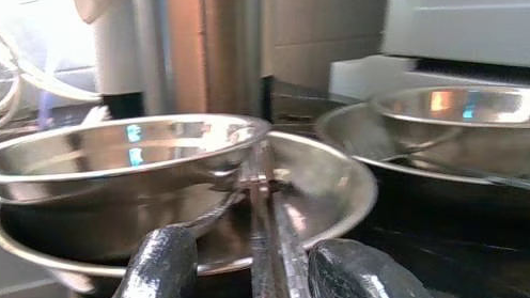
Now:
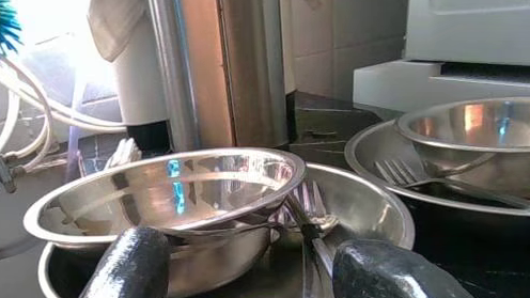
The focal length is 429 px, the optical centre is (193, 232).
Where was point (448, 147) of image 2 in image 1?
[415, 121]
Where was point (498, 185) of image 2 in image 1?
[461, 162]
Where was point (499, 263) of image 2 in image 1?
[455, 233]
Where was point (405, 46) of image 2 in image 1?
[384, 41]
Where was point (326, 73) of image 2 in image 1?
[306, 64]
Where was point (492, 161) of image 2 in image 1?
[456, 140]
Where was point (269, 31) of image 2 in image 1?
[250, 3]
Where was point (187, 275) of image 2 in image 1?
[143, 220]
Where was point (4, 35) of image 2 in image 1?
out of view
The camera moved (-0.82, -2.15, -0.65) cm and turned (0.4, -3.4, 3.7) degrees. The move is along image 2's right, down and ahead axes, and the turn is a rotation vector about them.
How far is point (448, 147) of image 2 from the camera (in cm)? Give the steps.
In image 1: (415, 121)
Lens distortion: small
With the camera's turn undone = (415, 121) rotated by (-0.4, 3.4, -3.7) degrees = (440, 105)
Shift in y = 105 − 147 = -42 px
Pixels from centre = 105 − 232 = -127 px
Depth = (focal length × move down − pixels from centre × move ahead) / shift = (429 × (-2.15) − (-127) × (-0.65)) / (-42) = (-922.35 − 82.55) / (-42) = -1004.9 / (-42) = 23.9 cm
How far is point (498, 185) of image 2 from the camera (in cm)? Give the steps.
In image 1: (461, 162)
Lens distortion: small
With the camera's turn undone = (461, 162) rotated by (-0.4, 3.4, -3.7) degrees = (492, 144)
Shift in y = 144 − 185 = -41 px
Pixels from centre = 144 − 232 = -88 px
Depth = (focal length × move down − pixels from centre × move ahead) / shift = (429 × (-2.15) − (-88) × (-0.65)) / (-41) = (-922.35 − 57.2) / (-41) = -979.55 / (-41) = 23.9 cm
